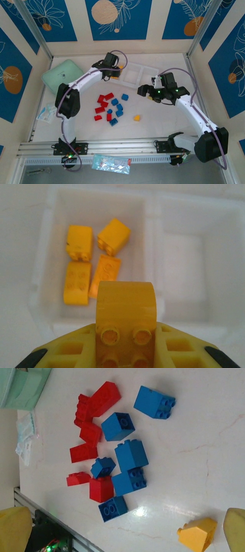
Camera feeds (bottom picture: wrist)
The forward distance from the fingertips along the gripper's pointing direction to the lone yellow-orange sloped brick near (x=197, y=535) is 8.1 centimetres.
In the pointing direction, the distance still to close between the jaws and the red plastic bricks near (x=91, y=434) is 25.9 centimetres.
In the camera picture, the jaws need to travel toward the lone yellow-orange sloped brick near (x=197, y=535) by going down.
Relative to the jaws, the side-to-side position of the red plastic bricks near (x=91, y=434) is 6.5 centimetres to the left.
